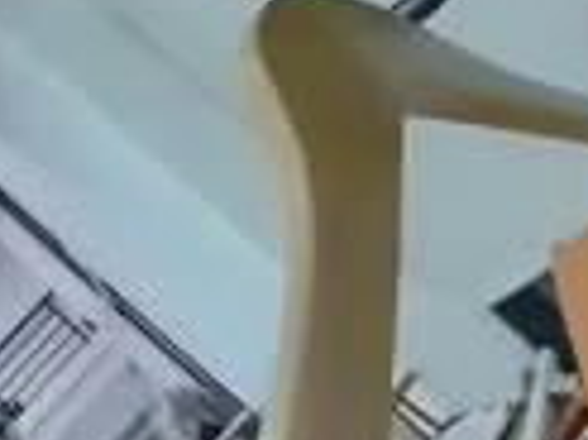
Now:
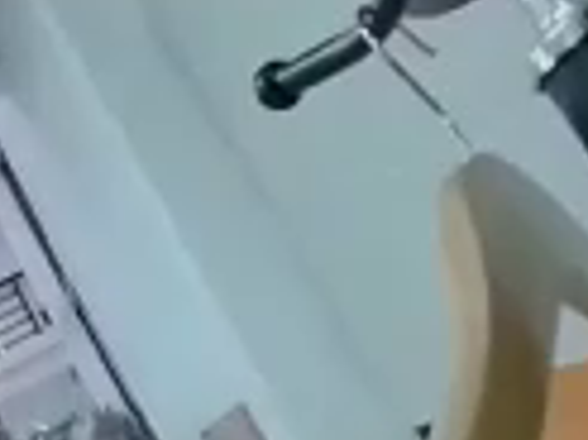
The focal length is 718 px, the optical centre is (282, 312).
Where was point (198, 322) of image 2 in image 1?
[252, 280]
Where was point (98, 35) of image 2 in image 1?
[63, 45]
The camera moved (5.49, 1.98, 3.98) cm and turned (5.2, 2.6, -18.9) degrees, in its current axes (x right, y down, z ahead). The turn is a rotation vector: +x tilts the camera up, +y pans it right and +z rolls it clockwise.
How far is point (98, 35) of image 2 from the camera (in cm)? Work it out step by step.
In image 1: (63, 45)
Lens distortion: too large to triangulate
Depth ≈ 168.4 cm
